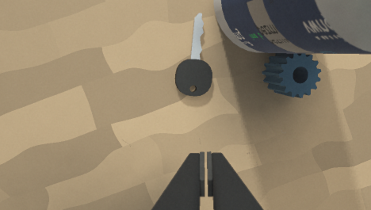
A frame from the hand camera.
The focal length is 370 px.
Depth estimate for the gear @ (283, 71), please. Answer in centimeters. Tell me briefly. I'd estimate 20.1 cm.
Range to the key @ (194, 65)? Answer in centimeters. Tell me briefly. Depth: 21.1 cm.
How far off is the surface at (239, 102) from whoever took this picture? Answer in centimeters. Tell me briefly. 22.4 cm.
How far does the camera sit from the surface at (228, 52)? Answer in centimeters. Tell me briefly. Roughly 21.8 cm.
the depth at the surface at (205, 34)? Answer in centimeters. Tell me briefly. About 21.4 cm.
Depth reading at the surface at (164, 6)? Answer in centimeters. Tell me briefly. About 20.7 cm.
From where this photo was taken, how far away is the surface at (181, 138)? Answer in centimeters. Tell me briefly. The camera is 22.0 cm from the surface at (181, 138).
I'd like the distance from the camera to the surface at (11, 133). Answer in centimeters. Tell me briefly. Around 20.1 cm.
